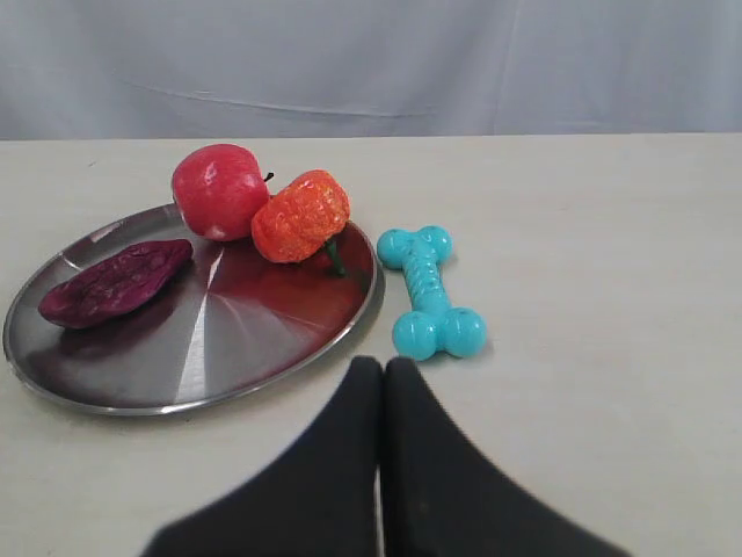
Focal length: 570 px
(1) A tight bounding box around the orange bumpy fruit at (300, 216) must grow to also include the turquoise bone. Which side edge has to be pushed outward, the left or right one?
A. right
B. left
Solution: A.
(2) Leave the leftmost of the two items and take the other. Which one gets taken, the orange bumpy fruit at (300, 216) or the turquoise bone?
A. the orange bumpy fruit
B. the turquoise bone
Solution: B.
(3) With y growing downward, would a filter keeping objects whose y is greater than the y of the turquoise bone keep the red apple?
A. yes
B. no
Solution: B.
